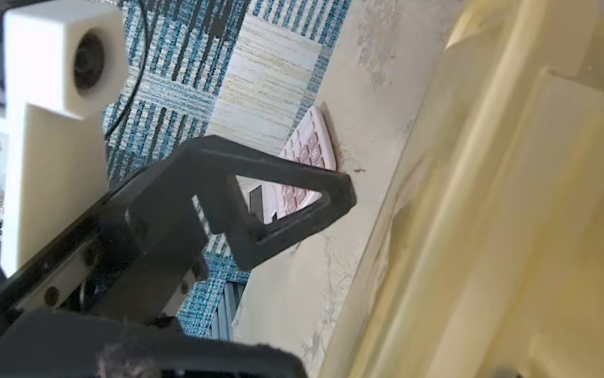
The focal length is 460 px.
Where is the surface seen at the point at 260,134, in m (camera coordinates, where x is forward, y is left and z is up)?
(0.646, 0.057, 0.074)

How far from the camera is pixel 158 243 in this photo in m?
0.21

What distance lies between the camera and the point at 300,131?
20.71 inches

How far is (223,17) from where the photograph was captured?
57.1 cm

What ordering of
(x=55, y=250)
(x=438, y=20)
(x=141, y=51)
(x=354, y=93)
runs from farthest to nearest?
1. (x=141, y=51)
2. (x=354, y=93)
3. (x=438, y=20)
4. (x=55, y=250)

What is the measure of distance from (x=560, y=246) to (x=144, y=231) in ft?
0.53

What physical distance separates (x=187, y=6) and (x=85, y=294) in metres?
0.45

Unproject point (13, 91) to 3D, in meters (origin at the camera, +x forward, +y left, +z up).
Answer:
(0.149, 0.092, 0.030)

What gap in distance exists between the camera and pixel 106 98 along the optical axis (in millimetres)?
164

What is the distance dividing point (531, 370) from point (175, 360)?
0.16 meters

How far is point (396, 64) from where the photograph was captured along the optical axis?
382 mm

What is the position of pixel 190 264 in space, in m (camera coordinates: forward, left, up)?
(0.236, 0.054, -0.033)

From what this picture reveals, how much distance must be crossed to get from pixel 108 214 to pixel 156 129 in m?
0.44

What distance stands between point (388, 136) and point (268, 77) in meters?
0.29

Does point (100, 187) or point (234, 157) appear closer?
point (100, 187)

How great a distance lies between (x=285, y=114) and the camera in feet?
2.10

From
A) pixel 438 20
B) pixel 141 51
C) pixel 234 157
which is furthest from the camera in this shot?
pixel 141 51

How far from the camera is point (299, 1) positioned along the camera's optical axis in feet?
1.91

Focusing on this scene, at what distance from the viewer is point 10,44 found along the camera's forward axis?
14.3 cm

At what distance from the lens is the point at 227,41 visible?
0.58 m

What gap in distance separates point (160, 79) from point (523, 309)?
1.876 feet

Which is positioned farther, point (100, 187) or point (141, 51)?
point (141, 51)
